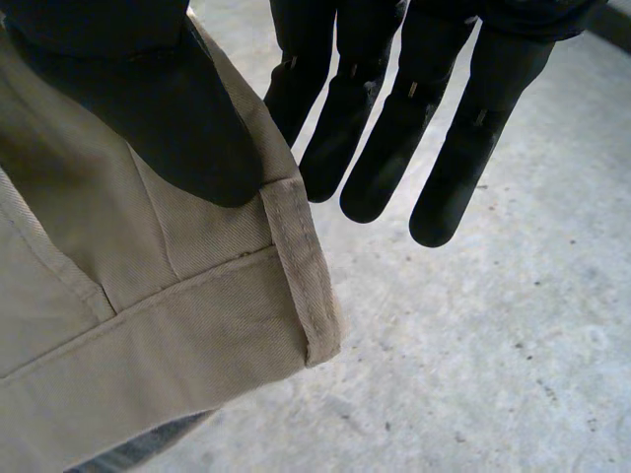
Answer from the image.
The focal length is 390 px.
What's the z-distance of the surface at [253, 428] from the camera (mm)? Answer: approximately 537 millimetres
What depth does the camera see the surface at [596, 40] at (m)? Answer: approximately 1.090 metres
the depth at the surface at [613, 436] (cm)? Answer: approximately 59.5 centimetres
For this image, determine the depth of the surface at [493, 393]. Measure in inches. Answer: approximately 23.7 inches
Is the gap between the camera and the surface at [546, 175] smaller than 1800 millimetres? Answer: yes
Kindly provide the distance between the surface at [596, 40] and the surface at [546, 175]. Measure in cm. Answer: approximately 56.9 centimetres
